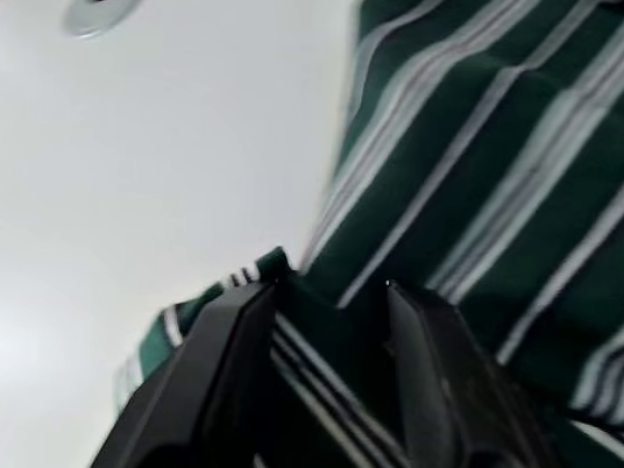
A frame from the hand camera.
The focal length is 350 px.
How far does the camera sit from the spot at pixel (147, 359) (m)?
0.094 metres
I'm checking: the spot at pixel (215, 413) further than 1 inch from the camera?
yes
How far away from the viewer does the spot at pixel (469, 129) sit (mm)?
105 millimetres
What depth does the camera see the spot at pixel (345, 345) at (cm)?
9.3 centimetres
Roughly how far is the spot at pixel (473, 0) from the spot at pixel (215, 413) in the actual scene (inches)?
6.7 inches
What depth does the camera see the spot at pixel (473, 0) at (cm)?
14.4 centimetres
